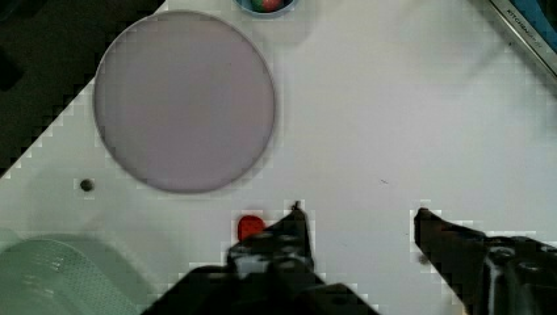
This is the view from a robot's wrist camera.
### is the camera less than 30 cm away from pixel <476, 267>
Yes

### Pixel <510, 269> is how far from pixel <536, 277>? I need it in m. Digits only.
0.009

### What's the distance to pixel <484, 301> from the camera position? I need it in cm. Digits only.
12.6

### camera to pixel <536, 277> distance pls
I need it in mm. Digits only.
107

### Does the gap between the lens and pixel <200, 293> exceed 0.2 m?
No

